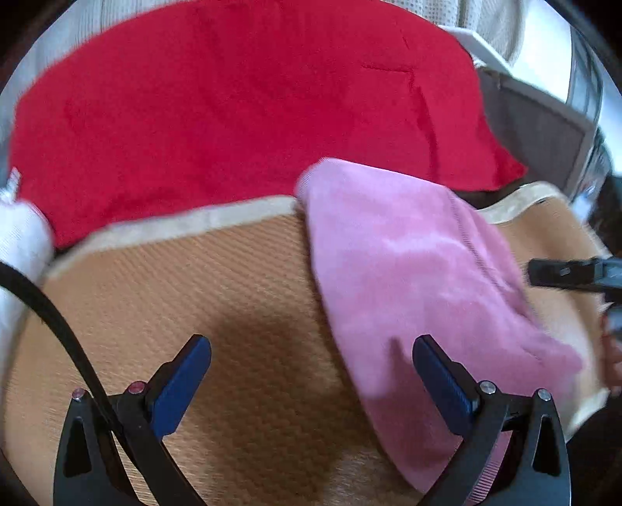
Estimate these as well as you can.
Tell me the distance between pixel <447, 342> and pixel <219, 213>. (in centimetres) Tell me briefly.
Around 31.4 centimeters.
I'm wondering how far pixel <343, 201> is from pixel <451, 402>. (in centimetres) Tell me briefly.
Looks like 19.3 centimeters.
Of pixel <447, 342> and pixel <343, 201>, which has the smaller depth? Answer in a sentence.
Pixel <447, 342> is nearer the lens.
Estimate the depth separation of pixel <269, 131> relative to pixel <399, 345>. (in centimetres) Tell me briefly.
18.0 centimeters behind.
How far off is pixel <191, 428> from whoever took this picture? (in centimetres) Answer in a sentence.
I'd say 13.2 centimeters.
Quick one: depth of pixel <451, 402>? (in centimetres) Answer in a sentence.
Its depth is about 6.6 centimeters.
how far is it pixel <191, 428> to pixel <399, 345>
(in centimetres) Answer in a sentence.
I'd say 16.6 centimeters.
